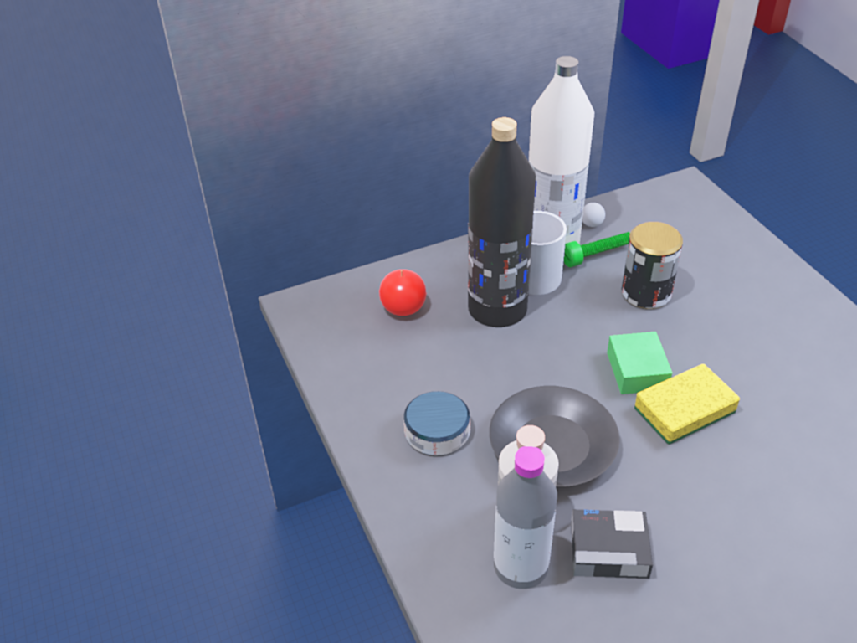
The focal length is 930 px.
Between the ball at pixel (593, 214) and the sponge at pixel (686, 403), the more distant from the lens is the ball.
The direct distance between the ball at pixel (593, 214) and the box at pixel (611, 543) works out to 2 ft.
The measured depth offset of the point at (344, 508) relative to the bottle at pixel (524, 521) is 4 ft.
